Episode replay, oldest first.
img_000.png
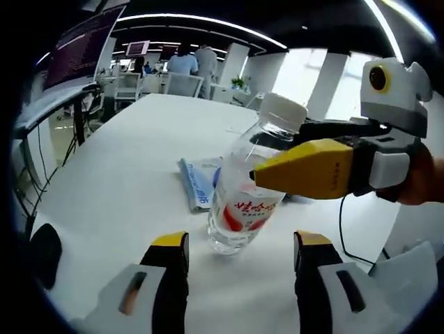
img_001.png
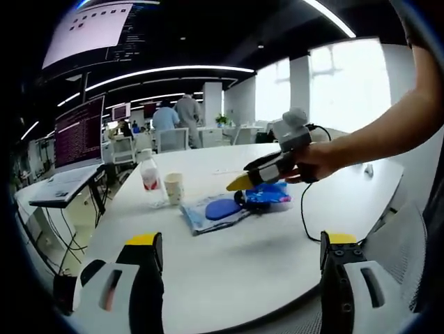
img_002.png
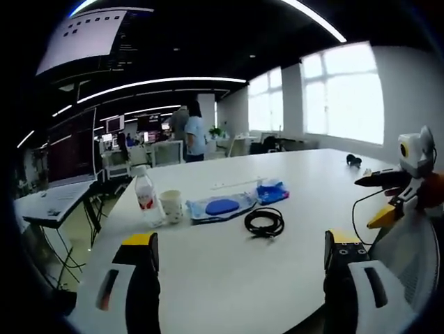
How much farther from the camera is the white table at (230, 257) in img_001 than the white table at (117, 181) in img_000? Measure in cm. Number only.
3.3
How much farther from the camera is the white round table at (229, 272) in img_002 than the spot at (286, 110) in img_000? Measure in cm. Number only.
15.3
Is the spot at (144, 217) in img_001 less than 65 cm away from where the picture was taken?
Yes.
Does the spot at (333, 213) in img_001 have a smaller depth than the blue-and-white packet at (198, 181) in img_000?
No.
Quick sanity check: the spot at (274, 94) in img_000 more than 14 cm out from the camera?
No.
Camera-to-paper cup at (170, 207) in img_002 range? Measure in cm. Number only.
37.5
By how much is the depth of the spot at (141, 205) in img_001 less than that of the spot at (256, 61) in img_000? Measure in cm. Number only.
443.3
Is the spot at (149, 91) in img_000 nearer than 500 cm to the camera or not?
Yes.
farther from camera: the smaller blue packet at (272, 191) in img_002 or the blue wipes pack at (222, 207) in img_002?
smaller blue packet
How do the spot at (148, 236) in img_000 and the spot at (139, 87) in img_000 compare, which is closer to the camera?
spot at (148, 236) in img_000
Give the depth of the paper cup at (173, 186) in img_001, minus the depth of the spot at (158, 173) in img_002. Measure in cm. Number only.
-54.0
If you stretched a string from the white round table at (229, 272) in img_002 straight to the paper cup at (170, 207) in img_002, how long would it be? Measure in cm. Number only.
22.8
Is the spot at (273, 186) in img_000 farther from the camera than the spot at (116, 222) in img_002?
No.
